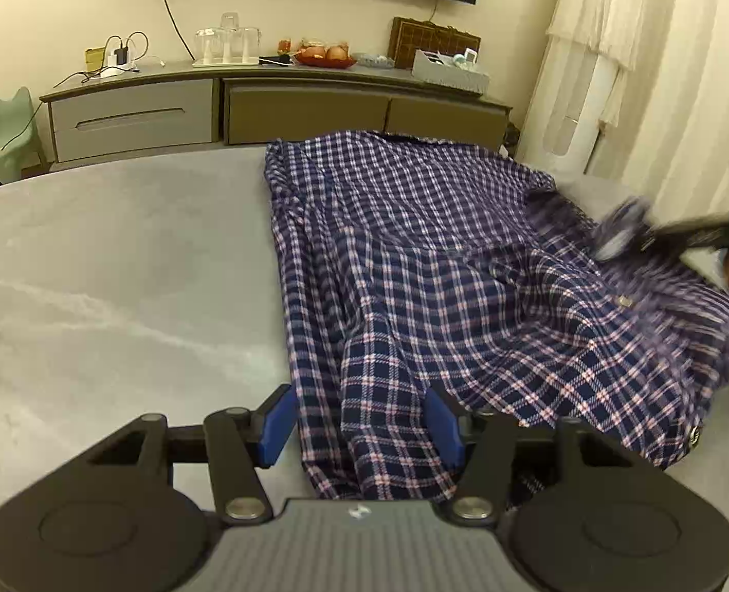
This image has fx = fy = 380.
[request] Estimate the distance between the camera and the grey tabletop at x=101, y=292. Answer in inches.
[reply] 7.4 inches
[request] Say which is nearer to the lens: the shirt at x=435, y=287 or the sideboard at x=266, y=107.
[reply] the shirt
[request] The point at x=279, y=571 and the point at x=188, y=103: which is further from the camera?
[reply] the point at x=188, y=103
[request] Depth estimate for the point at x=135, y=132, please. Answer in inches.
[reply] 41.4 inches
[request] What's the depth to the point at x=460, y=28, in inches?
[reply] 56.6 inches
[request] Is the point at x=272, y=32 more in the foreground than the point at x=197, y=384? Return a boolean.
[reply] false
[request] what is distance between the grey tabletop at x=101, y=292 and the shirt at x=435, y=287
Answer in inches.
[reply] 8.1 inches
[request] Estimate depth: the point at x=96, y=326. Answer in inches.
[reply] 6.6 inches
